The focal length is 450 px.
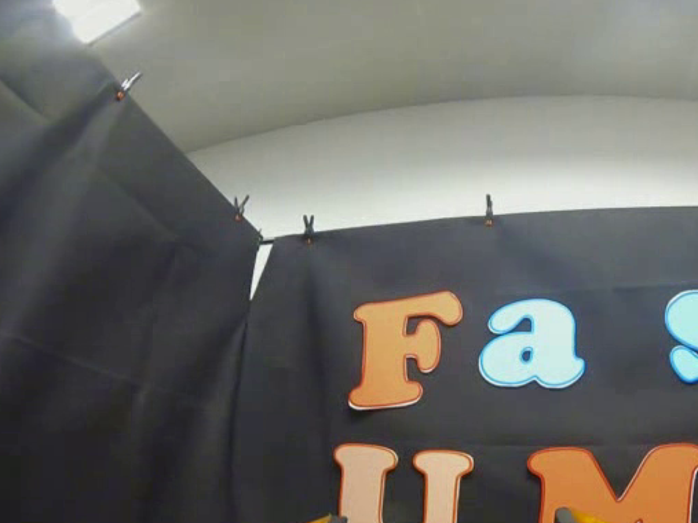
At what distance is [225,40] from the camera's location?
87.81 inches

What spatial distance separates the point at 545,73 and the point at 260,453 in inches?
100.23

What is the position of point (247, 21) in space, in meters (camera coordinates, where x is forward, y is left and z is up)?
(2.111, 0.647, 1.543)

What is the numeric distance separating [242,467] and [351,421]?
30.7 centimetres

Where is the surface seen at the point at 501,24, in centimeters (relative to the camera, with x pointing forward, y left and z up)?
(196.6, -72.7, 149.6)

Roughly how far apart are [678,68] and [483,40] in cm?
114.2

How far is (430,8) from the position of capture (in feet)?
6.457

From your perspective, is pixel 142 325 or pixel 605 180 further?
pixel 605 180

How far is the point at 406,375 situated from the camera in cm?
92.3

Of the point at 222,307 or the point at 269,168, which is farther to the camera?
the point at 269,168

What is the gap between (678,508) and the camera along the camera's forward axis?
503mm

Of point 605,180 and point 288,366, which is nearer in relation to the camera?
point 288,366

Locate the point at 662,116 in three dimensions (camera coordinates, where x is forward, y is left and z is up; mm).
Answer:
(1817, -1610, 971)

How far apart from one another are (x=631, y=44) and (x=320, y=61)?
5.797ft

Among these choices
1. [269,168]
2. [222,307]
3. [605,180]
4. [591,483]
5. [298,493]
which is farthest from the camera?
[269,168]

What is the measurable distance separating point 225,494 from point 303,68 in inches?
97.38

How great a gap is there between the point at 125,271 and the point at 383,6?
200.7 cm

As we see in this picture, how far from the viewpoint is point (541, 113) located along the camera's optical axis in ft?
6.975

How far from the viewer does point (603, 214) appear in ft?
3.155

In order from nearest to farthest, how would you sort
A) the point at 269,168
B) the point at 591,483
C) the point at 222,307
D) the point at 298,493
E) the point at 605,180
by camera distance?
1. the point at 591,483
2. the point at 298,493
3. the point at 222,307
4. the point at 605,180
5. the point at 269,168

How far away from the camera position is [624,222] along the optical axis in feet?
3.014

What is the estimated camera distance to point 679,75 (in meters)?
1.810

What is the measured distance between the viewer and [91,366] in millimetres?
739
